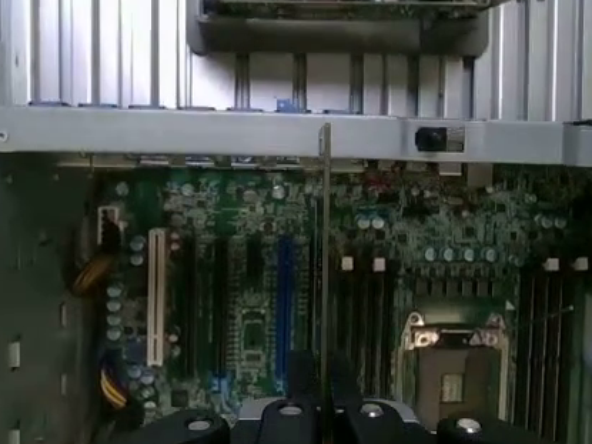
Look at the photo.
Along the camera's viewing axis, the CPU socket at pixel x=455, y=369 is 39 centimeters out.
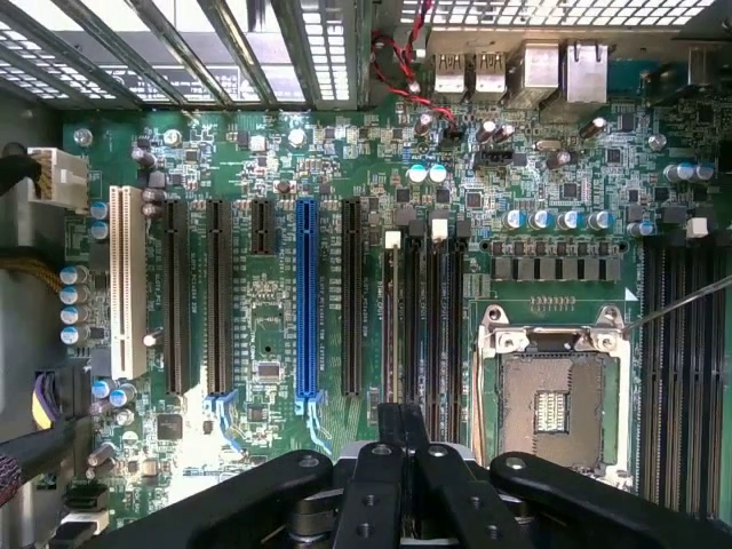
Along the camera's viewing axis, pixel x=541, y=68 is 18 centimeters out.
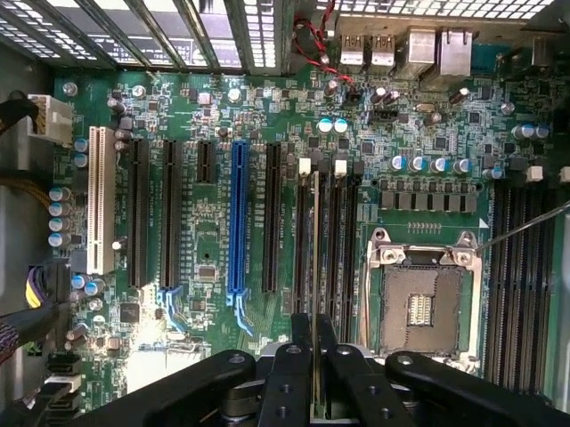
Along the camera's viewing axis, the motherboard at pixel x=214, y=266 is 22 centimeters out.
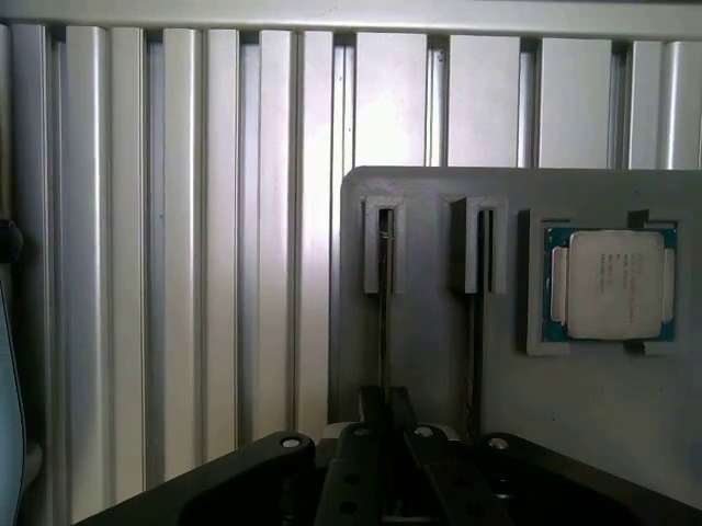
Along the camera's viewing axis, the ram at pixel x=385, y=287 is 16 centimeters out.
